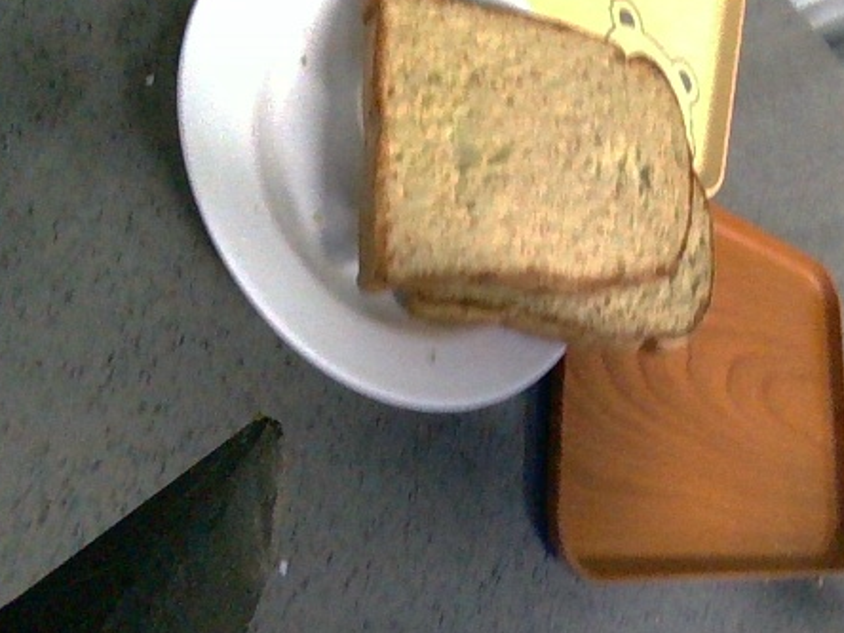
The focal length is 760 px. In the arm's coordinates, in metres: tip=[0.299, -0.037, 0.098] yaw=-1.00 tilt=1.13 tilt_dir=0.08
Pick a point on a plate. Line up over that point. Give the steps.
Plate: pixel (272, 48)
Where the gripper would land: (92, 520)
Error right in the picture ≈ 0.013 m
Error up in the picture ≈ 0.158 m
Picture right, in the arm's axes = (cos(yaw), sin(yaw)) = (cos(-1.00), sin(-1.00)) = (0.540, -0.841)
Picture up, in the arm's axes = (-sin(yaw), cos(yaw)) = (0.841, 0.540)
Move = error right × picture right + error up × picture up = 0.013 × (0.540, -0.841) + 0.158 × (0.841, 0.540) = (0.140, 0.074) m
New position = tip + move = (0.299, -0.037) + (0.140, 0.074) = (0.439, 0.037) m
Distance to move = √(0.140² + 0.074²) = 0.158 m
Lined up before moving (within 0.02 m)? 0.158 ≥ 0.02, so no
